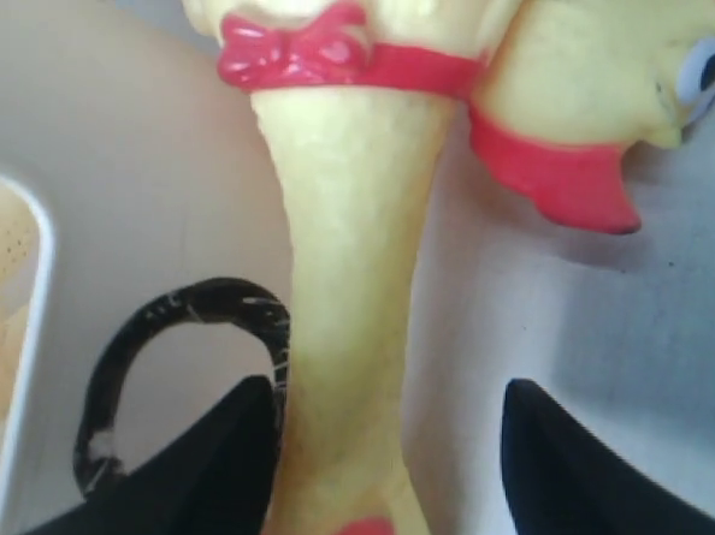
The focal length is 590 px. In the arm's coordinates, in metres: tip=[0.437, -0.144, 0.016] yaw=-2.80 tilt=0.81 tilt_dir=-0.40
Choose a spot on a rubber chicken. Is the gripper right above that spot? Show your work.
Rubber chicken: at (590, 78)
Spot straight below the gripper: (391, 418)
Gap right in the picture ≈ 0.040 m
Gap up in the picture ≈ 0.064 m
Picture right, in the arm's axes = (cos(yaw), sin(yaw)) = (cos(-2.80), sin(-2.80)) = (-0.942, -0.335)
Picture up, in the arm's axes = (-sin(yaw), cos(yaw)) = (0.335, -0.942)
Move = gap right × picture right + gap up × picture up = 0.040 × (-0.942, -0.335) + 0.064 × (0.335, -0.942) = (-0.016, -0.074) m
Goal = tip + move = (0.437, -0.144) + (-0.016, -0.074) = (0.421, -0.218) m
Length of the move = √((-0.016)² + (-0.074)²) = 0.076 m
Lined up (within 0.02 m)? 0.076 ≥ 0.02, so no
